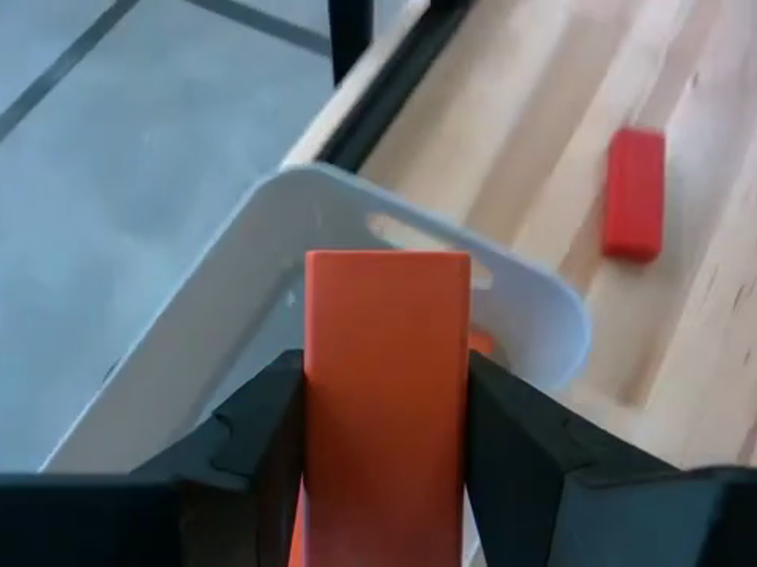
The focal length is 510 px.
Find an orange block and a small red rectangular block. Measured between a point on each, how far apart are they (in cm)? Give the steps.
Orange block: pixel (387, 298), depth ≈ 8.9 cm
Small red rectangular block: pixel (636, 159), depth ≈ 27.3 cm
Difference across the image ≈ 16.9 cm
Depth difference = 27.3 − 8.9 = 18.4 cm
Distance = √(difference across the image² + depth difference²) = √(16.9² + 18.4²) = 25.0 cm
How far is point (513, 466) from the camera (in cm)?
7.3
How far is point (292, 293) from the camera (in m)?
0.263
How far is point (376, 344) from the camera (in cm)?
9.0
